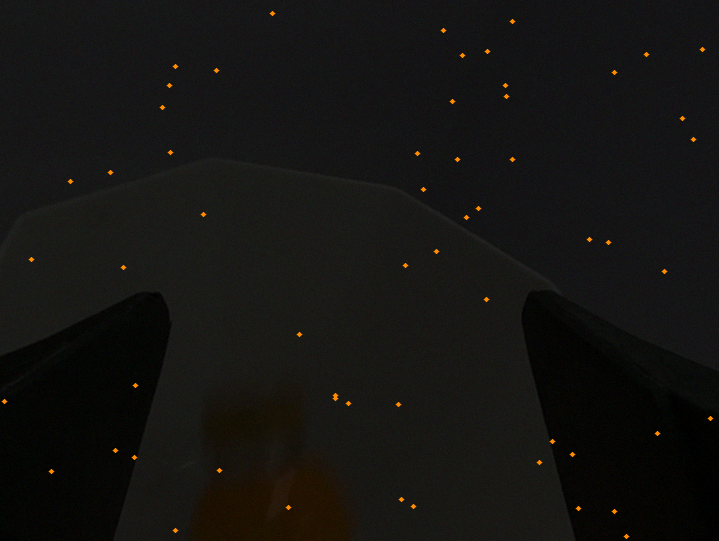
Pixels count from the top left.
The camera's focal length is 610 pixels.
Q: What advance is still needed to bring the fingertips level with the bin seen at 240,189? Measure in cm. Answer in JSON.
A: {"estimate_cm": 10.9}
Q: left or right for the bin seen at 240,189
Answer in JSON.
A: {"estimate": "left"}
